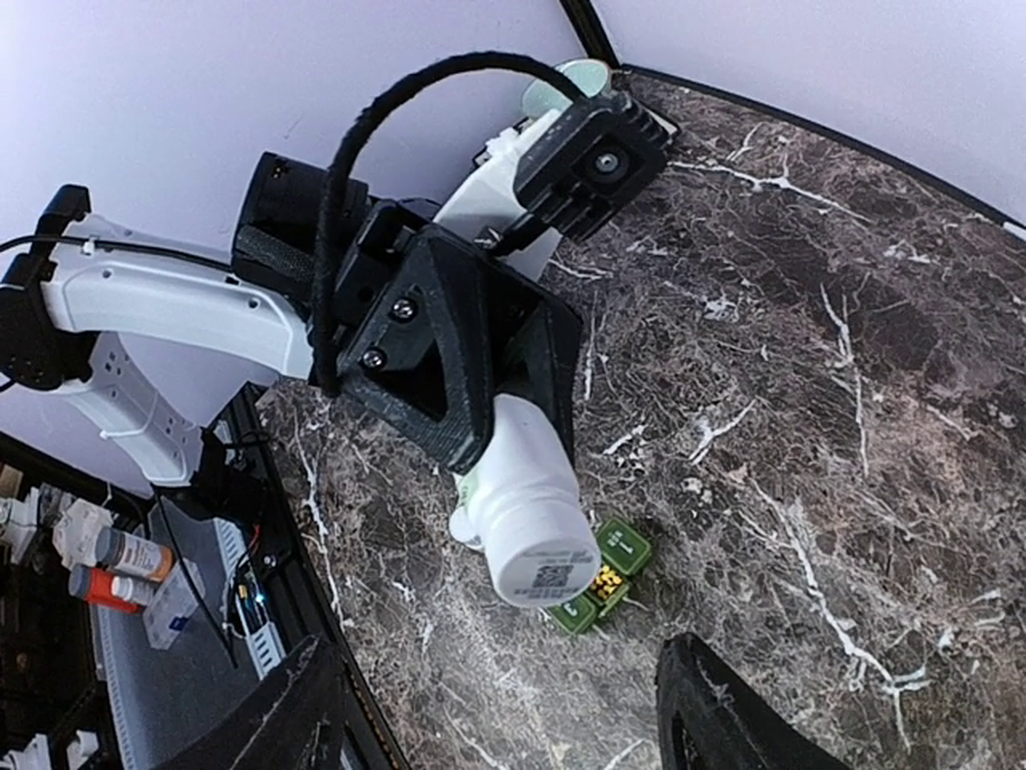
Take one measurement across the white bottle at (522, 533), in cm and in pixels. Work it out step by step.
Real size ≈ 4.3 cm
Edges: (492, 440), (546, 605)
Size in pixels = √((546 − 492)² + (605 − 440)²) = 174 px
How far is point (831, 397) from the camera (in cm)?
36.6
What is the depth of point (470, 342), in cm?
15.8
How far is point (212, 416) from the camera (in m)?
0.758
